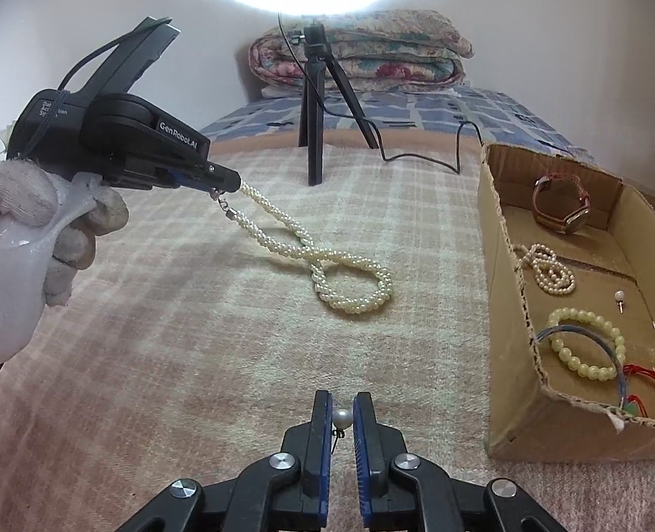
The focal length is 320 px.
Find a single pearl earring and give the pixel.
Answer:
[342, 417]

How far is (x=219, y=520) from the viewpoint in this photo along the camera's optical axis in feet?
0.179

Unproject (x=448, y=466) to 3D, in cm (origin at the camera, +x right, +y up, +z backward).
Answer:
(5.5, -8.8, -11.4)

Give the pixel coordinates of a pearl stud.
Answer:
(619,297)

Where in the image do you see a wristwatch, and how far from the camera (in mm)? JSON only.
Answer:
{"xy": [564, 205], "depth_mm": 246}

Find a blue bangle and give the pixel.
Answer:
[616, 363]

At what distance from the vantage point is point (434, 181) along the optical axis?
0.331 metres

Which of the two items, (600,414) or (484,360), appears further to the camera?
(484,360)

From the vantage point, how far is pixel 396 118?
648 mm

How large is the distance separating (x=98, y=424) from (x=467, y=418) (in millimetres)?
216

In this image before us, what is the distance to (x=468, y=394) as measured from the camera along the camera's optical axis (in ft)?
0.461

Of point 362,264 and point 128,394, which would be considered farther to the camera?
point 362,264

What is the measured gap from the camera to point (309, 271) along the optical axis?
0.227 m

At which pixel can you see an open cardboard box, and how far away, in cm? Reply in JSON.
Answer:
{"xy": [510, 318], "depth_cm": 11.9}

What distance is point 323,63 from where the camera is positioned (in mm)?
326

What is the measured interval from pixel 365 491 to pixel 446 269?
17.6 centimetres

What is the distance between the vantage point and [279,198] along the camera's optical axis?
327 millimetres

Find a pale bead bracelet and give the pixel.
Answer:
(587, 345)

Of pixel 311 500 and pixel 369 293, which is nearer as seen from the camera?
pixel 311 500

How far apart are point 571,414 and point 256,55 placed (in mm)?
1210

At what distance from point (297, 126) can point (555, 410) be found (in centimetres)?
64.1

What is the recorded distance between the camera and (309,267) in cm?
23.0

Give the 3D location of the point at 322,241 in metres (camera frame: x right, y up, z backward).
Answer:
(-0.004, 0.020, -0.255)
